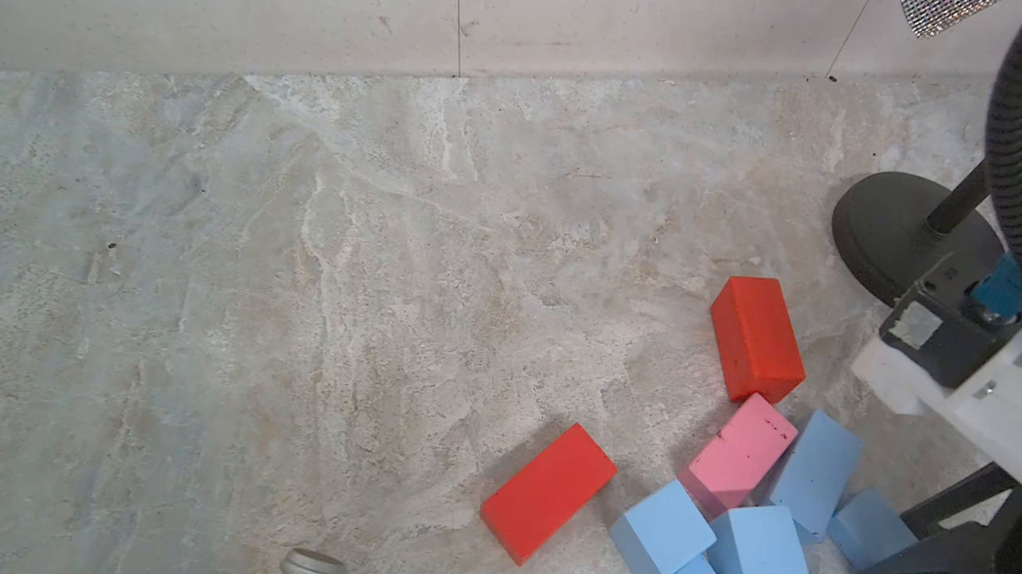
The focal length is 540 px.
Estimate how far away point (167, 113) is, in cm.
32.6
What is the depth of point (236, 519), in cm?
22.5
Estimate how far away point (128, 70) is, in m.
0.354
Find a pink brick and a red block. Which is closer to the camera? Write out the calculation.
Pink brick: pixel (738, 458), depth ≈ 25.6 cm
Red block: pixel (535, 504), depth ≈ 23.2 cm
Compare the depths: 23.2 < 25.6
Closer to the camera: red block
